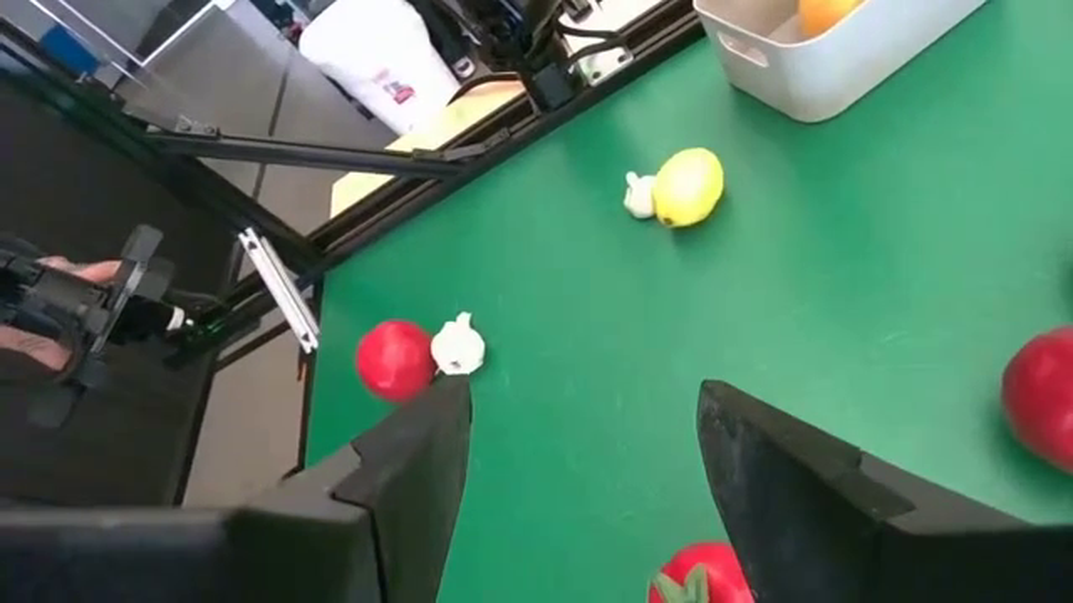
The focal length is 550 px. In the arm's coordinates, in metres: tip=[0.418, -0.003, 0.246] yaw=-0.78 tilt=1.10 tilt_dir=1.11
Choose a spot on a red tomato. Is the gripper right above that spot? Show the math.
Red tomato: at (1036, 377)
Going straight down, the gripper lands at: (812, 586)
Offset right in the picture ≈ 0.117 m
Offset up in the picture ≈ 0.062 m
Picture right, in the arm's axes = (cos(yaw), sin(yaw)) = (cos(-0.78), sin(-0.78)) = (0.711, -0.703)
Picture up, in the arm's axes = (-sin(yaw), cos(yaw)) = (0.703, 0.711)
Move = offset right · picture right + offset up · picture up = 0.117 · (0.711, -0.703) + 0.062 · (0.703, 0.711) = (0.127, -0.038) m
New position = tip + move = (0.418, -0.003) + (0.127, -0.038) = (0.545, -0.041) m
Distance to move = √(0.127² + (-0.038)²) = 0.133 m
Lined up (within 0.02 m)? 0.133 ≥ 0.02, so no
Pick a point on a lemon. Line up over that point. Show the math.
Lemon: at (688, 190)
Going straight down, the gripper lands at: (812, 586)
Offset right in the picture ≈ -0.005 m
Offset up in the picture ≈ 0.258 m
Picture right, in the arm's axes = (cos(yaw), sin(yaw)) = (cos(-0.78), sin(-0.78)) = (0.711, -0.703)
Picture up, in the arm's axes = (-sin(yaw), cos(yaw)) = (0.703, 0.711)
Move = offset right · picture right + offset up · picture up = -0.005 · (0.711, -0.703) + 0.258 · (0.703, 0.711) = (0.178, 0.187) m
New position = tip + move = (0.418, -0.003) + (0.178, 0.187) = (0.596, 0.184) m
Distance to move = √(0.178² + 0.187²) = 0.258 m
Lined up to begin with (within 0.02 m)? 0.258 ≥ 0.02, so no
